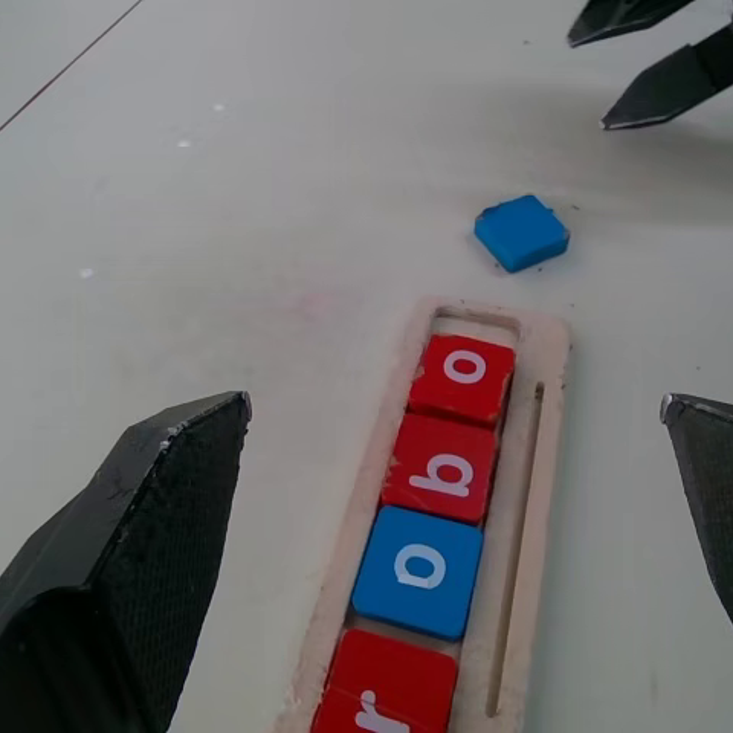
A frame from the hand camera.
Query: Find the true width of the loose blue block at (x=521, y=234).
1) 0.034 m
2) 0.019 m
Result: 1
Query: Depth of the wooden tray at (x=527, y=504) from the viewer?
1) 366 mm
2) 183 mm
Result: 2
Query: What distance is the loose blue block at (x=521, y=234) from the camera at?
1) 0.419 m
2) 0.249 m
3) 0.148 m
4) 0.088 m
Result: 2
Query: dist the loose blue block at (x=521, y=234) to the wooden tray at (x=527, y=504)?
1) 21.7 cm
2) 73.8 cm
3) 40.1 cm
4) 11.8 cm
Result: 4
